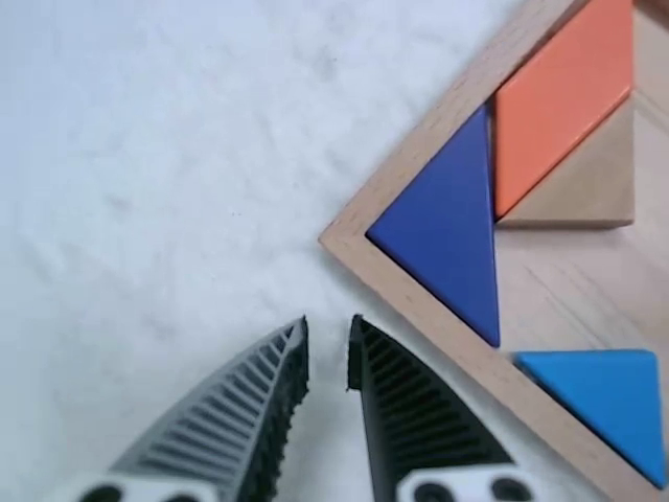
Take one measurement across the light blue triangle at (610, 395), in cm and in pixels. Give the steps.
Physical span ≈ 2.5 cm
Edge pixels: (584, 425), (648, 352)
Span in the image = √((648 − 584)² + (425 − 352)²) = 97 px
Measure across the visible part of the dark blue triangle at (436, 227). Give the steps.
Physical span ≈ 3.4 cm
Edge pixels: (368, 230), (493, 225)
Span in the image = √((493 − 368)² + (230 − 225)²) = 125 px
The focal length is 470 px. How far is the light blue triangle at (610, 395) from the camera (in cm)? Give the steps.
Distance = focal length × physical span ÷ span in the image = 470 × 2.5 ÷ 97 = 12.1 cm
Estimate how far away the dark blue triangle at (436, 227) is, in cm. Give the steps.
Distance = focal length × physical span ÷ span in the image = 470 × 3.4 ÷ 125 = 12.8 cm
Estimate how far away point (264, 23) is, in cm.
14.8
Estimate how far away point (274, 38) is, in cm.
14.7
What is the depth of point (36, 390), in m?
0.154
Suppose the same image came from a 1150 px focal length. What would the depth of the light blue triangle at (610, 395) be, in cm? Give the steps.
Distance = focal length × physical span ÷ span in the image = 1150 × 2.5 ÷ 97 = 29.6 cm
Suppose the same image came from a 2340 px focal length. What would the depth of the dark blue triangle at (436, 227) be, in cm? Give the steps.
Distance = focal length × physical span ÷ span in the image = 2340 × 3.4 ÷ 125 = 63.6 cm
